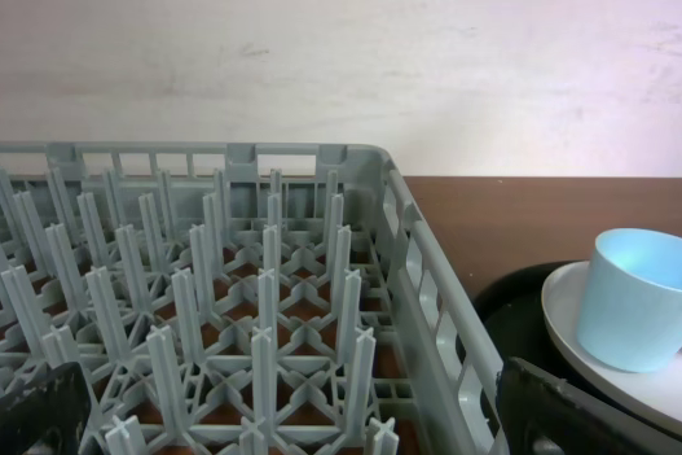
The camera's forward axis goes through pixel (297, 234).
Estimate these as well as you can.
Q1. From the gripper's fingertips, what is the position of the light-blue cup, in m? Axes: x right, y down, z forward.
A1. (0.226, 0.013, 0.173)

